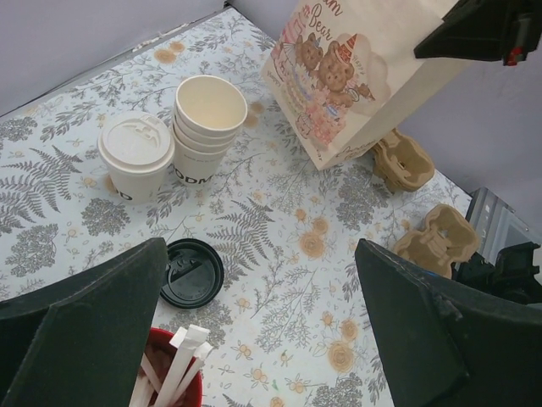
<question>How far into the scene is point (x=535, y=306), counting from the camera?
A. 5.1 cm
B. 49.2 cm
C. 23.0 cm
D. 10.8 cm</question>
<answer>B</answer>
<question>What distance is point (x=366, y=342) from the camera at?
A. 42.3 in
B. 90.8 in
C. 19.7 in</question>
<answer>C</answer>
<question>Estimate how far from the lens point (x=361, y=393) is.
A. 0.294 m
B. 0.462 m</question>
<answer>B</answer>
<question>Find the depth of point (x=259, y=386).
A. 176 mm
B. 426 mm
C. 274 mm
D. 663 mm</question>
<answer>B</answer>
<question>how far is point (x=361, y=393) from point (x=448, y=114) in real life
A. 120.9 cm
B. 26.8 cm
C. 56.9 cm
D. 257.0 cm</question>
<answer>C</answer>
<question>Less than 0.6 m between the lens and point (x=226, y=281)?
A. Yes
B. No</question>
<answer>A</answer>
